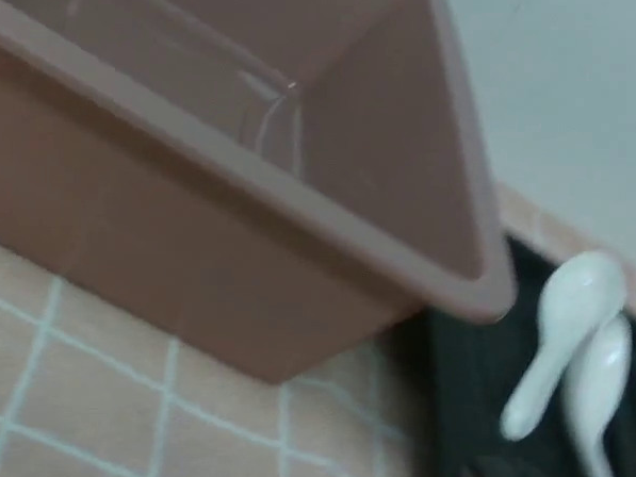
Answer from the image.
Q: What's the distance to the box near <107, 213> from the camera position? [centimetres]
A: 29.2 cm.
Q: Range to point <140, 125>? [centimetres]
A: 25.5 cm.
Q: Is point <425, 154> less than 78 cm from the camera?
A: Yes.
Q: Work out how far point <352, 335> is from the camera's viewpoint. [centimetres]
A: 31.5 cm.
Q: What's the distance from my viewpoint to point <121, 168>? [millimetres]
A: 276 mm.
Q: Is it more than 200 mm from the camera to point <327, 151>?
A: Yes.
